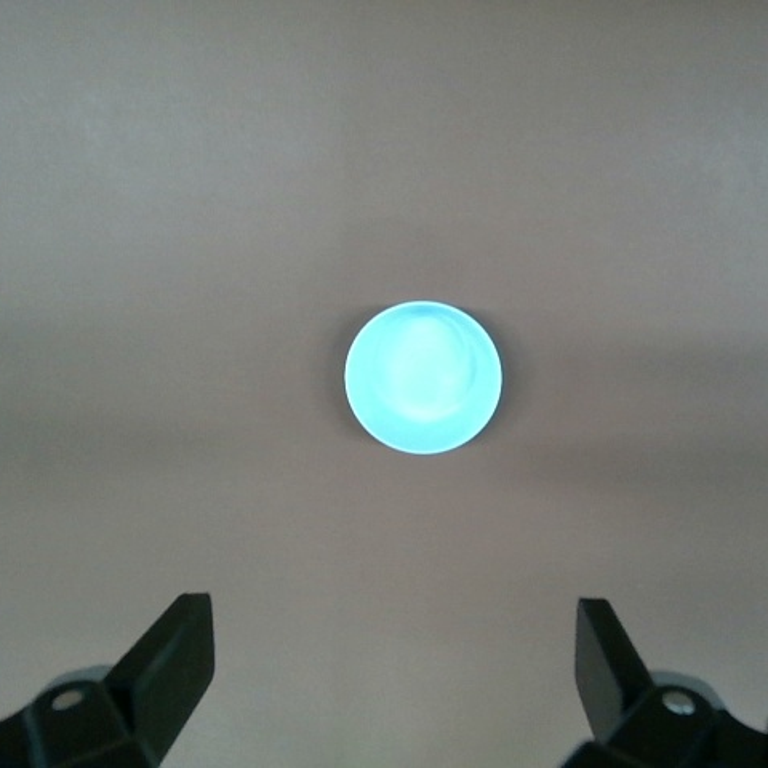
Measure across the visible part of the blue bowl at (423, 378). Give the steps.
Real size ≈ 12.3 cm
Edge pixels: (344, 377), (503, 377)
Size in the image = 503 − 344 = 159 px
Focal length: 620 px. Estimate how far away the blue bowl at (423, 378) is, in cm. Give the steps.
Distance from the camera = focal length × real size / size in the image = 620 × 12.3 / 159 = 48.0 cm
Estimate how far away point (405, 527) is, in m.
0.555
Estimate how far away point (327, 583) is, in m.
0.570
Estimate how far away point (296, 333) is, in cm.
51.1
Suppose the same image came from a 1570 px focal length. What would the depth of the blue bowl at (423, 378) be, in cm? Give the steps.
Distance from the camera = focal length × real size / size in the image = 1570 × 12.3 / 159 = 121.5 cm
